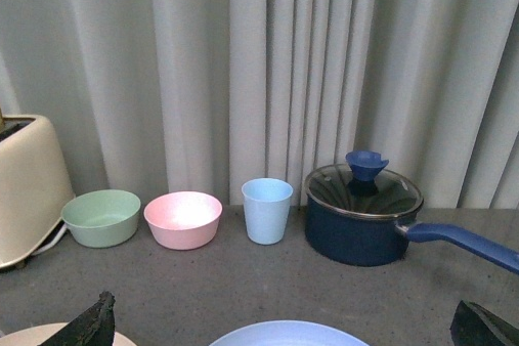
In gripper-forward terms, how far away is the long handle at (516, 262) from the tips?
Approx. 27.4 cm.
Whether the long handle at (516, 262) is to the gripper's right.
Yes.
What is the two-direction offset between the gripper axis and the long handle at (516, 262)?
27.6 cm right, 18.3 cm down.
